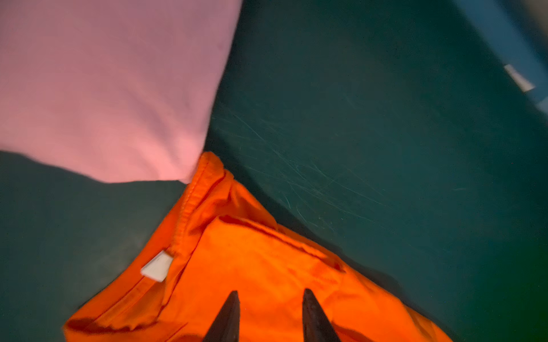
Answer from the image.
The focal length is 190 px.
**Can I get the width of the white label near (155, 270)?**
0.8 inches

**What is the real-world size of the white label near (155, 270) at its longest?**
1.1 inches

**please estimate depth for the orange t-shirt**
7.3 inches

